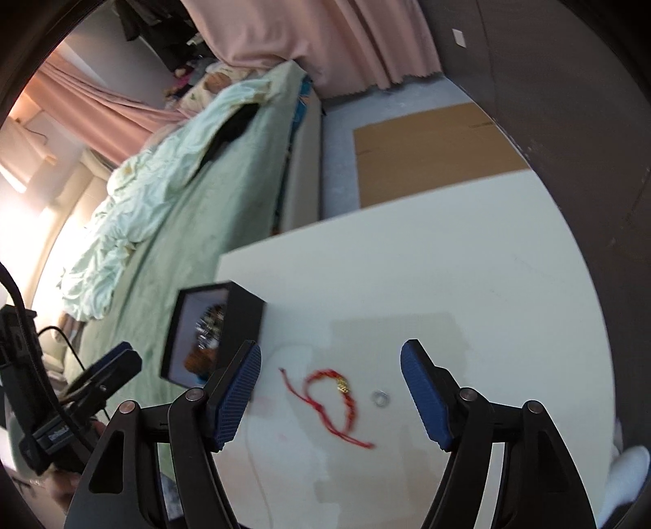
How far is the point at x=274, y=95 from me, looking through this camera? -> 70.1 cm
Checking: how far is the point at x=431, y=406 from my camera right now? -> 7.5 cm
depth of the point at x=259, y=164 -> 52.2 cm
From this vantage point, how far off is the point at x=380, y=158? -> 94.6 cm
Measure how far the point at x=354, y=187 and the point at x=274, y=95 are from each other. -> 47.8 cm
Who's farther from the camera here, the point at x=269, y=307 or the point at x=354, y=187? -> the point at x=354, y=187
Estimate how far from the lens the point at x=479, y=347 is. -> 16.4 cm
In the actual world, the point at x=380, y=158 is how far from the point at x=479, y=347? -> 96.6 cm
